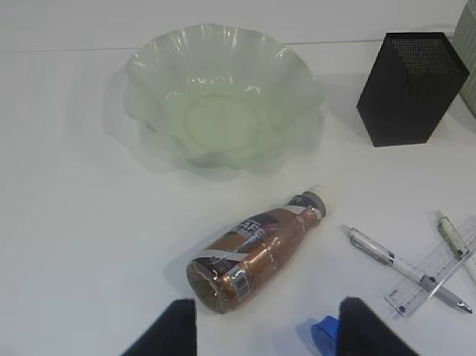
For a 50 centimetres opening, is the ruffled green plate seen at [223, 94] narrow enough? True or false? true
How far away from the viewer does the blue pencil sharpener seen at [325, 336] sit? 39.2 centimetres
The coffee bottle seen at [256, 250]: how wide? 5.5 centimetres
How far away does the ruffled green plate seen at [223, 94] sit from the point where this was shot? 57.3 centimetres
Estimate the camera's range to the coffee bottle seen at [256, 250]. 39.5 centimetres
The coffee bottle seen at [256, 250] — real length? 15.2 centimetres
